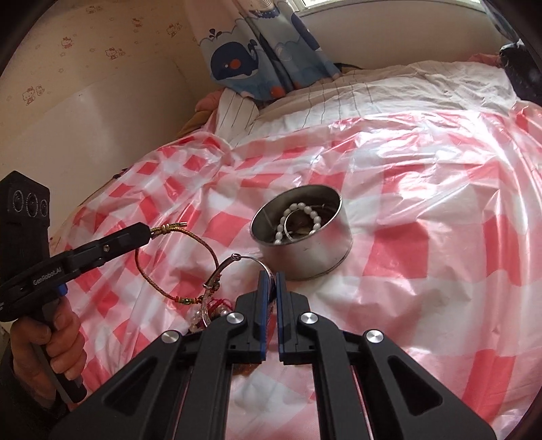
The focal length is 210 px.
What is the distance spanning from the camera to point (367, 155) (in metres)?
0.277

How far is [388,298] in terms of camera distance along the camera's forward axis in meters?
0.131

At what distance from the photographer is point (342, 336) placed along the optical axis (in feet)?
0.216

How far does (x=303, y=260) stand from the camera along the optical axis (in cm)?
17.8

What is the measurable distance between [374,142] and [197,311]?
0.353 m

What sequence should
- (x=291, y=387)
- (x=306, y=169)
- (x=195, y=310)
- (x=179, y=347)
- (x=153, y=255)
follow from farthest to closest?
(x=153, y=255) → (x=306, y=169) → (x=195, y=310) → (x=291, y=387) → (x=179, y=347)

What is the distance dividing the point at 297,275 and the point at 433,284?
12.1cm

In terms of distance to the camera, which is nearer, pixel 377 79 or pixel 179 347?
pixel 179 347

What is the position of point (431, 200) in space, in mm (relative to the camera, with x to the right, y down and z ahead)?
(157, -27, 160)

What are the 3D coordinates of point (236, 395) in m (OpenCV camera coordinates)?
(-0.028, 0.136, 0.127)

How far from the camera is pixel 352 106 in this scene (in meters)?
0.501

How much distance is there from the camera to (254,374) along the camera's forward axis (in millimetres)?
141

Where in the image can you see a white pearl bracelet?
[306,211]

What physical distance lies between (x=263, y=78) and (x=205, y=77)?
479 millimetres

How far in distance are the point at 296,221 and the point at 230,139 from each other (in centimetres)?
56.3

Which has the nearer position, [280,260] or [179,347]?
[179,347]

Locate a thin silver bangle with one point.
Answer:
[233,262]

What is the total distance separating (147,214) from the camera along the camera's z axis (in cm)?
42.0

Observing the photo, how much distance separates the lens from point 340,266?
18.3 cm

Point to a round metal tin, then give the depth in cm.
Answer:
[305, 257], 17.6 cm
